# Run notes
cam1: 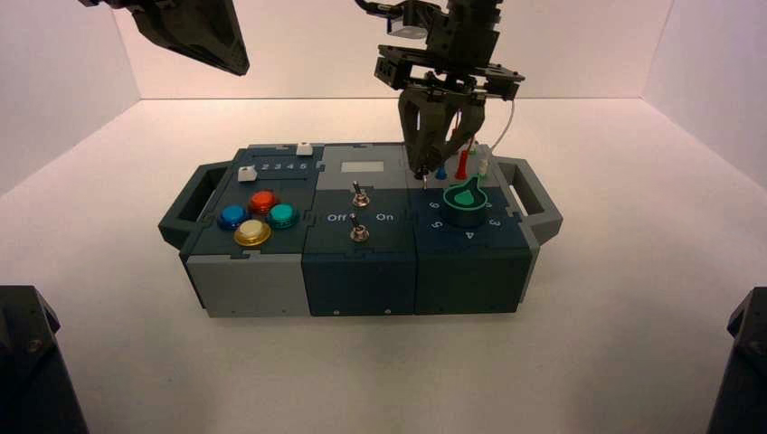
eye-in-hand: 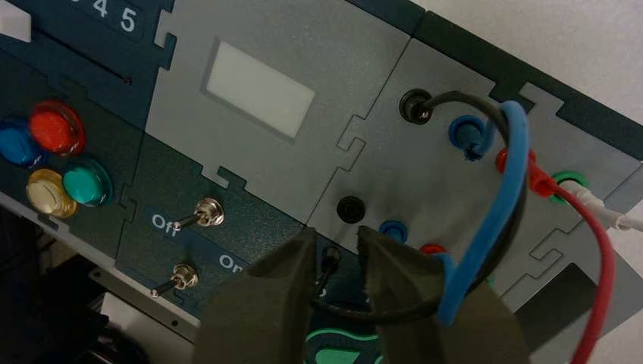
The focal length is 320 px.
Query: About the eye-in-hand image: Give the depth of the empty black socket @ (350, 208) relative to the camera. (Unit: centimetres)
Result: Depth: 15.6 centimeters.
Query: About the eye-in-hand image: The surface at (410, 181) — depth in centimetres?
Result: The surface at (410, 181) sits about 14.5 centimeters away.
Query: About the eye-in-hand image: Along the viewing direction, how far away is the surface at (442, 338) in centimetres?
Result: Depth: 6.8 centimeters.
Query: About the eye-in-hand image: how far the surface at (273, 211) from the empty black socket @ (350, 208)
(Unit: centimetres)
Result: Around 4.1 centimeters, point to point.
